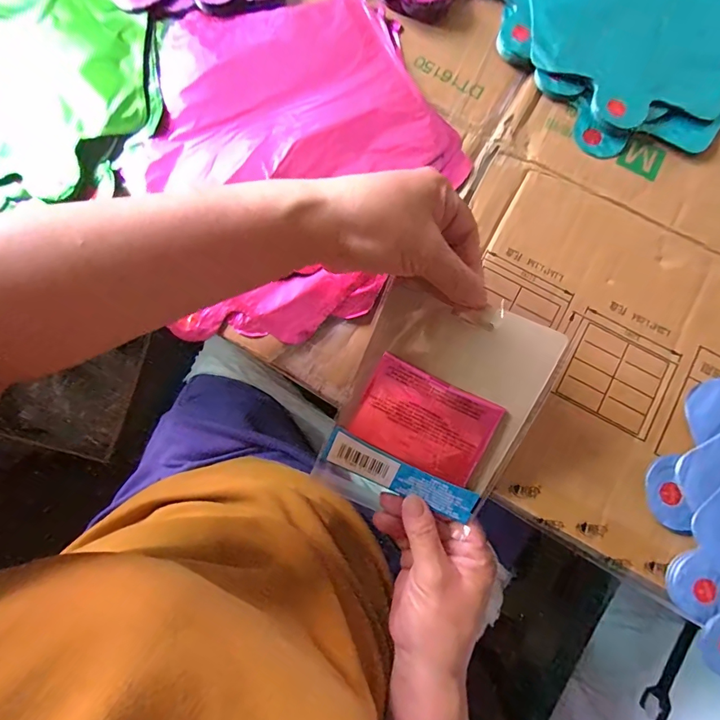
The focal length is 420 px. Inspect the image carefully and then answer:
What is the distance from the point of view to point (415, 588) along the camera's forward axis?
283mm

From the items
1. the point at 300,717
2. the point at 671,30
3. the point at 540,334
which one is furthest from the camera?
the point at 671,30

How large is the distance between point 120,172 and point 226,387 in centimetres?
27.3

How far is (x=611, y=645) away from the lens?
52.5cm

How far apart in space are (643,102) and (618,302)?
17.1cm

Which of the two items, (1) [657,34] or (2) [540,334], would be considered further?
(1) [657,34]

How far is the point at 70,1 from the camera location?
361mm

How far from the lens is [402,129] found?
0.334 metres

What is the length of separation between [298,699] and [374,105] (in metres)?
0.387

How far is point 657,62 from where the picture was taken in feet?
1.171

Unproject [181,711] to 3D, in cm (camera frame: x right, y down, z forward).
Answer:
(-6.7, 13.3, 16.0)

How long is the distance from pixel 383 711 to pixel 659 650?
1.239ft

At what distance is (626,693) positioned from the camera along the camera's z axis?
0.482 metres

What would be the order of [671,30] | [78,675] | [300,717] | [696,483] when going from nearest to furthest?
[78,675] → [300,717] → [696,483] → [671,30]

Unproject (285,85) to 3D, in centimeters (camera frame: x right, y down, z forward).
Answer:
(-6.0, -22.1, 34.2)

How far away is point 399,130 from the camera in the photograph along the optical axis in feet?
1.095

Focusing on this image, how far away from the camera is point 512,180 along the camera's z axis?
34.0cm

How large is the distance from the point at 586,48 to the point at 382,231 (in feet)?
0.949

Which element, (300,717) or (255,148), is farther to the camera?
(255,148)

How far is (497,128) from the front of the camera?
13.87 inches

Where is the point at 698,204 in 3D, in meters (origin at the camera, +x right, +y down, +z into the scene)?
(0.268, -0.123, 0.336)

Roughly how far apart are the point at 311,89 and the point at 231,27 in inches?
3.99

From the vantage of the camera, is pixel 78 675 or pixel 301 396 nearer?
pixel 78 675
